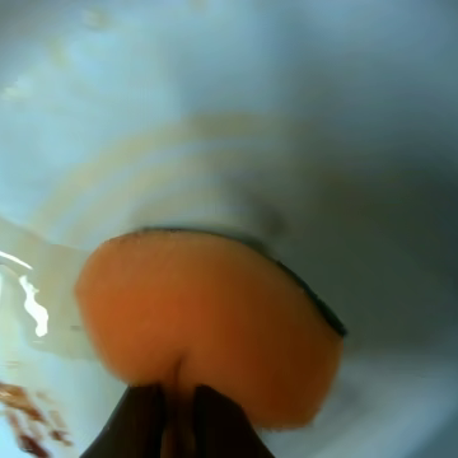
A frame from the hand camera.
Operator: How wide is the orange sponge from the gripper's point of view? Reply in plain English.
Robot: The orange sponge measures 0.034 m across.
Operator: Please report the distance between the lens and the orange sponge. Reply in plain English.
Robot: The scene depth at the orange sponge is 0.088 m.
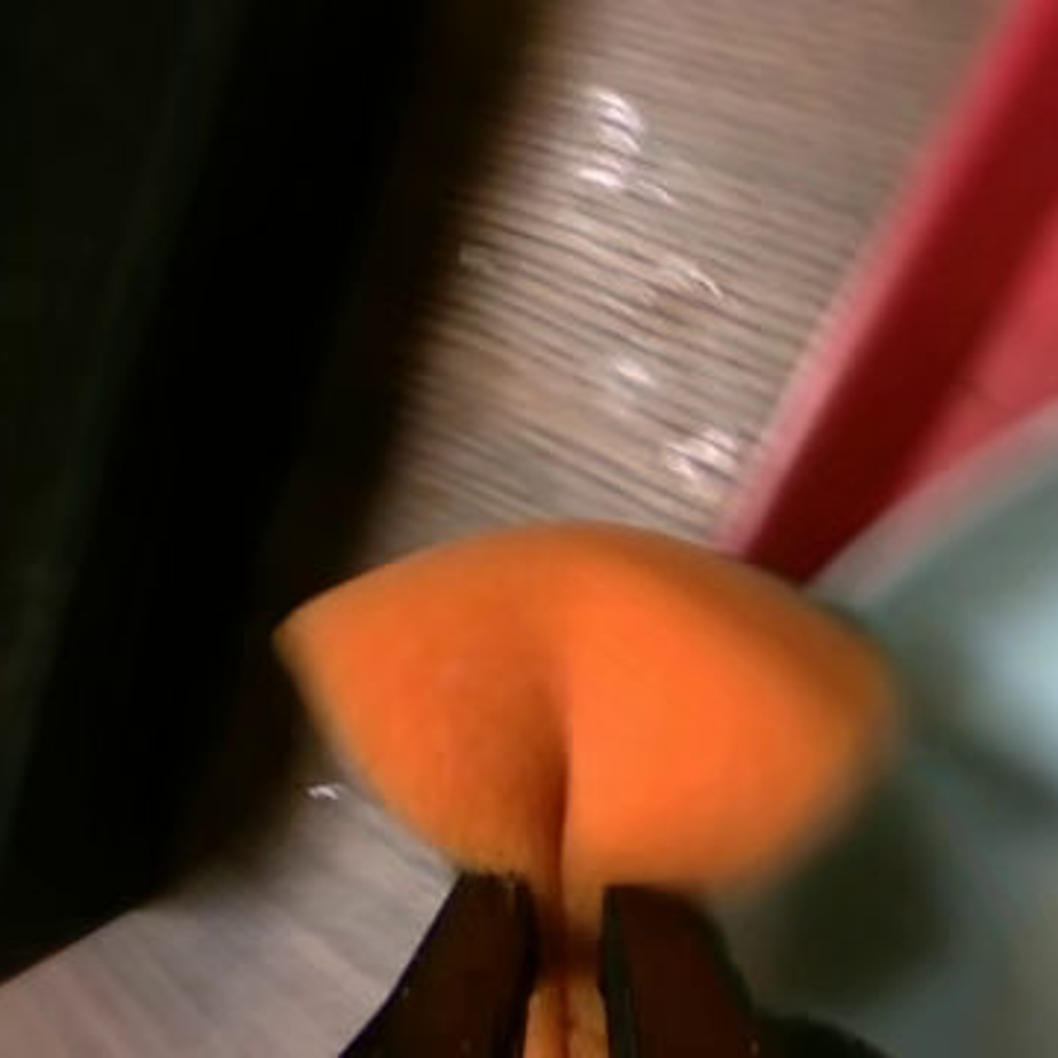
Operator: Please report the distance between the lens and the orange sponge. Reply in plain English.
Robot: The scene depth at the orange sponge is 0.084 m.
